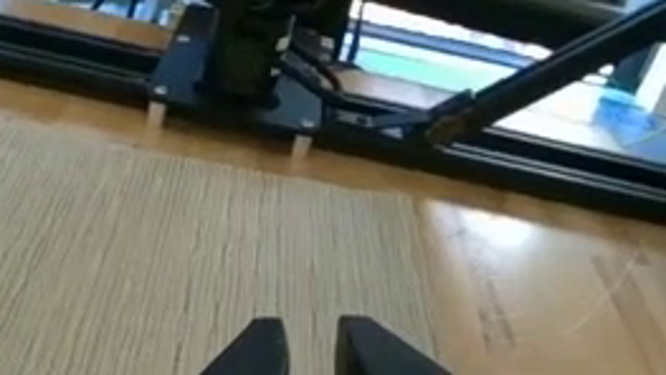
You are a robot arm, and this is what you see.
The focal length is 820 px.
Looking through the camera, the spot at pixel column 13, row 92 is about 57.1 centimeters away.
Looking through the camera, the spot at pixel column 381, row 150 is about 61.7 centimeters away.
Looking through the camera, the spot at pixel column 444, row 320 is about 47.3 centimeters away.
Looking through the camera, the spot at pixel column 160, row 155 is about 54.6 centimeters away.
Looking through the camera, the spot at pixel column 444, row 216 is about 57.7 centimeters away.
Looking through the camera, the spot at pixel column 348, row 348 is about 9.8 centimeters away.
